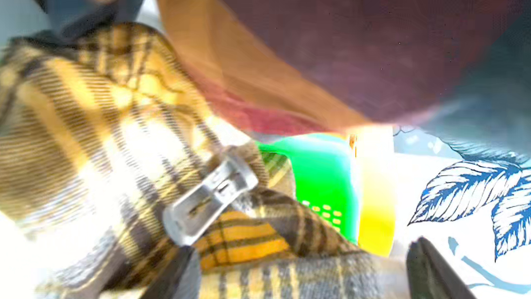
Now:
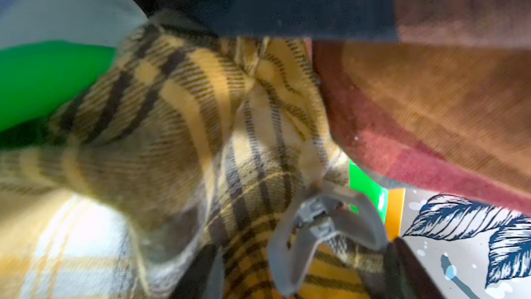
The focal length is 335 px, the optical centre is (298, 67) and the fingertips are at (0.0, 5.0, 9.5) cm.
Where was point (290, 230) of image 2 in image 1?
[196, 200]
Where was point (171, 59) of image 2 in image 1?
[29, 66]
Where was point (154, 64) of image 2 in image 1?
[14, 70]
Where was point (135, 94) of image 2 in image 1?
[0, 95]
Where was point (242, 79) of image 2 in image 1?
[107, 84]
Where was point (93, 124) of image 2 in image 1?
out of view
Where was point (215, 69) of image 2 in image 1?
[72, 74]
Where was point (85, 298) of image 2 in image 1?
[7, 286]
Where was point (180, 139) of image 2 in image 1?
[34, 130]
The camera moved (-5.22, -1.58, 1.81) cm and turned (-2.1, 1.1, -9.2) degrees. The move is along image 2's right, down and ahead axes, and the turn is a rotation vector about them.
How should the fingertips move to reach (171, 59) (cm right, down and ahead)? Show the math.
Match in image 1: (29, 66)
Lens distortion: small
Corrected for the turn = (29, 66) rotated by (2.1, -1.1, 9.2) degrees = (22, 9)
Shift in x = 22 - 171 = -149 px
Pixels from centre = 22 - 298 = -276 px
Depth = (focal length * move right - pixels from centre * move ahead) / shift = (335 * (-5.22) - (-276) * 1.81) / (-149) = (-1748.7 - (-499.56)) / (-149) = -1249.14 / (-149) = 8.4 cm
Right of the camera = (x - centre x) * depth / focal length = (171 - 298) * 8.4 / 335 = -3.2 cm
Down from the camera = (y - centre y) * depth / focal length = (59 - 67) * 8.4 / 335 = -0.2 cm
From the fingertips = (right, down, depth) - fingertips = (-3.2, -0.2, 8.4) - (0.0, 5.0, 9.5) = (-3.2, -5.2, -1.1) cm
Between the fingers? no
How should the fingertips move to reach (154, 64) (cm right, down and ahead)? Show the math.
Match in image 1: (14, 70)
Lens distortion: small
Corrected for the turn = (14, 70) rotated by (2.1, -1.1, 9.2) degrees = (6, 11)
Shift in x = 6 - 154 = -148 px
Pixels from centre = 6 - 298 = -292 px
Depth = (focal length * move right - pixels from centre * move ahead) / shift = (335 * (-5.22) - (-292) * 1.81) / (-148) = (-1748.7 - (-528.52)) / (-148) = -1220.18 / (-148) = 8.2 cm
Right of the camera = (x - centre x) * depth / focal length = (154 - 298) * 8.2 / 335 = -3.5 cm
Down from the camera = (y - centre y) * depth / focal length = (64 - 67) * 8.2 / 335 = -0.1 cm
From the fingertips = (right, down, depth) - fingertips = (-3.5, -0.1, 8.2) - (0.0, 5.0, 9.5) = (-3.5, -5.1, -1.3) cm
Between the fingers? no
